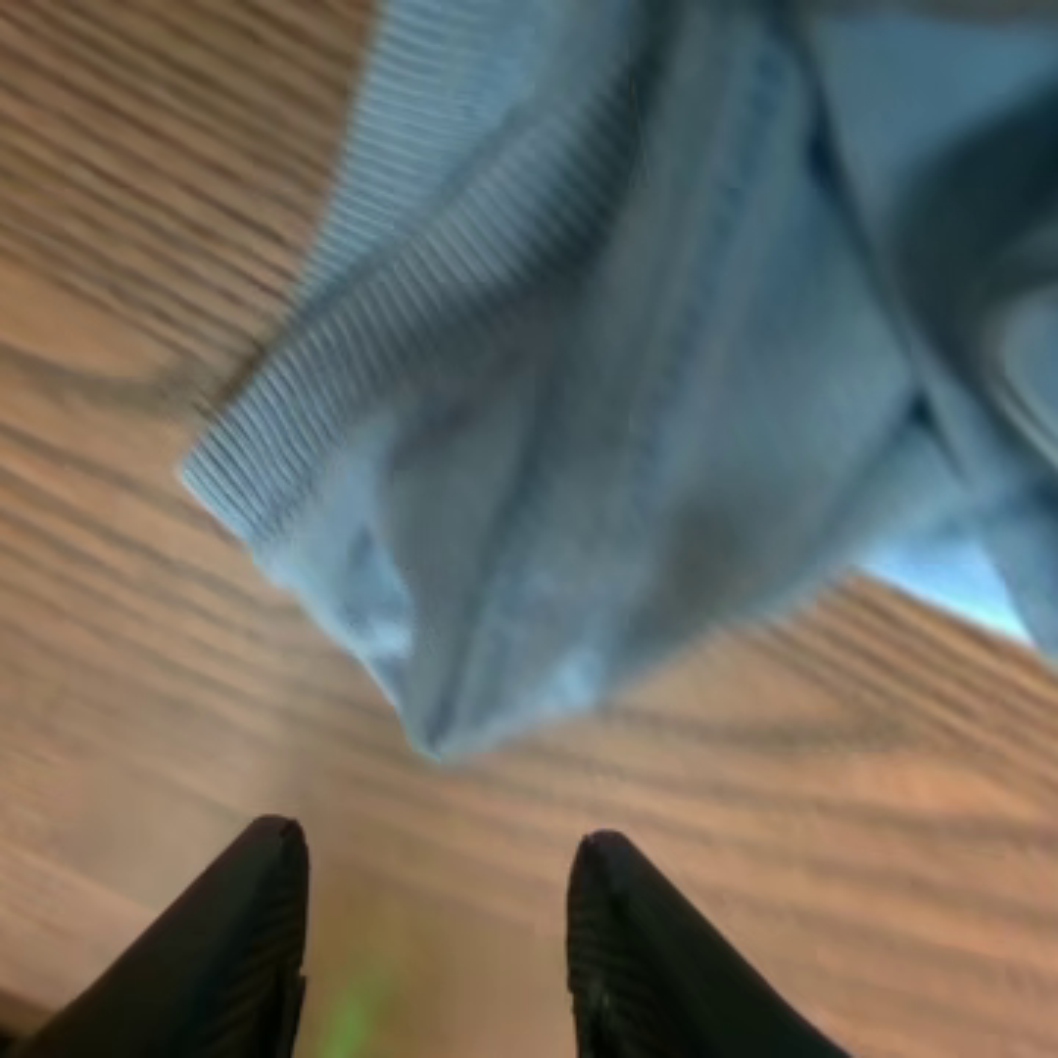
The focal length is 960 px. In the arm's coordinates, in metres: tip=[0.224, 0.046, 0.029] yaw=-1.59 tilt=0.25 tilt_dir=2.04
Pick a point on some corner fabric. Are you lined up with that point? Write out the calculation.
Corner fabric: pixel (809, 292)
Going straight down, the gripper lands at: (493, 660)
Offset right in the picture ≈ 0.029 m
Offset up in the picture ≈ 0.049 m
Picture right, in the arm's axes = (cos(yaw), sin(yaw)) = (cos(-1.59), sin(-1.59)) = (-0.019, -1.000)
Picture up, in the arm's axes = (-sin(yaw), cos(yaw)) = (1.000, -0.019)
Move = offset right × picture right + offset up × picture up = 0.029 × (-0.019, -1.000) + 0.049 × (1.000, -0.019) = (0.048, -0.030) m
Goal = tip + move = (0.224, 0.046) + (0.048, -0.030) = (0.272, 0.016) m
Length of the move = √(0.048² + (-0.030)²) = 0.057 m
Lined up (within 0.02 m)? 0.057 ≥ 0.02, so no
